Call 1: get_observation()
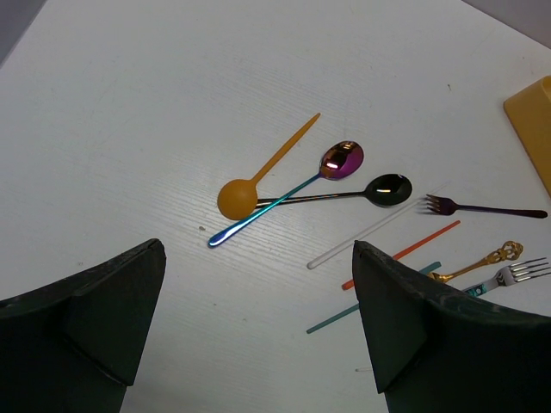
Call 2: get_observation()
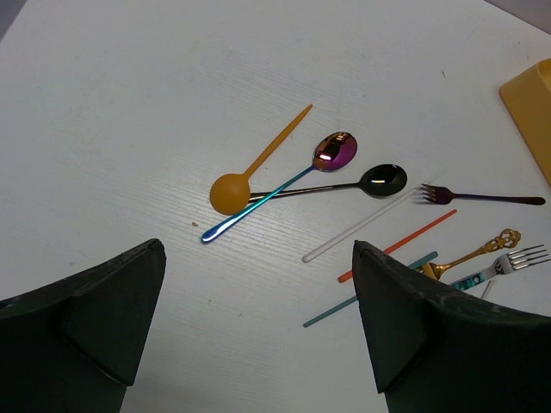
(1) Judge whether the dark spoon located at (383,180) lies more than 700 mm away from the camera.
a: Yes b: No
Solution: b: No
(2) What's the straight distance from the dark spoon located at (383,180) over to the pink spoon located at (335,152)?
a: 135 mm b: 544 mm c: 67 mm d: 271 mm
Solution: c: 67 mm
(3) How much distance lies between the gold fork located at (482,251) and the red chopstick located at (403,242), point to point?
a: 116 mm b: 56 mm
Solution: a: 116 mm
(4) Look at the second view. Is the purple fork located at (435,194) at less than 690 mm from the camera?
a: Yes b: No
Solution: a: Yes
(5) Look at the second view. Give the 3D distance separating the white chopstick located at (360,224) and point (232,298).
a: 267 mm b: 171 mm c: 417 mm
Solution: b: 171 mm
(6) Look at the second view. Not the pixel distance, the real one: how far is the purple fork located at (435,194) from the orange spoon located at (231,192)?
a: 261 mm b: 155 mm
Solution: a: 261 mm
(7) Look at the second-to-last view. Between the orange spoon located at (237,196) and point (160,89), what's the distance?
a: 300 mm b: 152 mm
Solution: b: 152 mm
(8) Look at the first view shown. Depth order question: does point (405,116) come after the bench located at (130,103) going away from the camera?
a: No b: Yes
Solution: b: Yes
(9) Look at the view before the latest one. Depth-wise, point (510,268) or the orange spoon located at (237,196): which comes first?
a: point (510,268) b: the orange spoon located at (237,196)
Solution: b: the orange spoon located at (237,196)
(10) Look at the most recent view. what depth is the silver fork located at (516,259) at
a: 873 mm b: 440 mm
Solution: b: 440 mm
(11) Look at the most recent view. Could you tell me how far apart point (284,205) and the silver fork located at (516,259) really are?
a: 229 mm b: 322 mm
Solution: b: 322 mm
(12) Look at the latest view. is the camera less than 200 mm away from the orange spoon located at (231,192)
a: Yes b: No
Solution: b: No
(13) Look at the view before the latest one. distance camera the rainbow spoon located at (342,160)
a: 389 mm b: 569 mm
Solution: a: 389 mm
